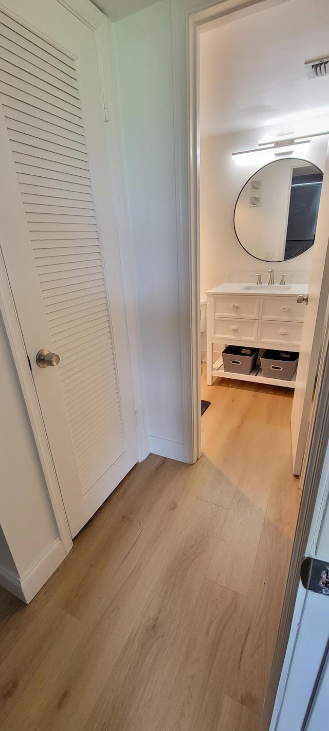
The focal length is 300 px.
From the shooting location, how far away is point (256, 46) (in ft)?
4.54

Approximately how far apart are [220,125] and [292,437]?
2.36m

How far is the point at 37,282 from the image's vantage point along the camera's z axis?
3.33 feet

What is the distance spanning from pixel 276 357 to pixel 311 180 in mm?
1394

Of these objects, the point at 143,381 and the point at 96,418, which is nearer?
the point at 96,418

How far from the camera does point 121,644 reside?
102 cm

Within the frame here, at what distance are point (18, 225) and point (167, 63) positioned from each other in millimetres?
905

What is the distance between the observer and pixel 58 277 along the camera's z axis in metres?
1.10

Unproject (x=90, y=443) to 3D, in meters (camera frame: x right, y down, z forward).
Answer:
(-0.34, 0.36, 1.38)

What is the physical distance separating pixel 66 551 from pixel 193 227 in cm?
153

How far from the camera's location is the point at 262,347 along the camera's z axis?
2.40 meters

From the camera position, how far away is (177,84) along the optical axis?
3.78ft

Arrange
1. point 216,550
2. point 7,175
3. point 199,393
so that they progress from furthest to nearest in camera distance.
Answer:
point 199,393
point 216,550
point 7,175

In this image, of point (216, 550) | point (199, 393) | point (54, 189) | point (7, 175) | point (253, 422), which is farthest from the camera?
point (253, 422)

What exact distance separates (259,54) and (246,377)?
1.97 m

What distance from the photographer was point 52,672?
37.8 inches

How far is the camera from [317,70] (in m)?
1.54

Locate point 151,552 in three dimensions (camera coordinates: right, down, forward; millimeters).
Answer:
(-55, 822, 1310)

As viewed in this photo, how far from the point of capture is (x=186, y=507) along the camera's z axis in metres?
1.51

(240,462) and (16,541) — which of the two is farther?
(240,462)

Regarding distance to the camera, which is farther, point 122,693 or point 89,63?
point 89,63

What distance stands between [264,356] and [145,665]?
2.14 meters

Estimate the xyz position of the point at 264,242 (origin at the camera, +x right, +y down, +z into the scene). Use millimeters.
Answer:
(868, -1069, 2584)
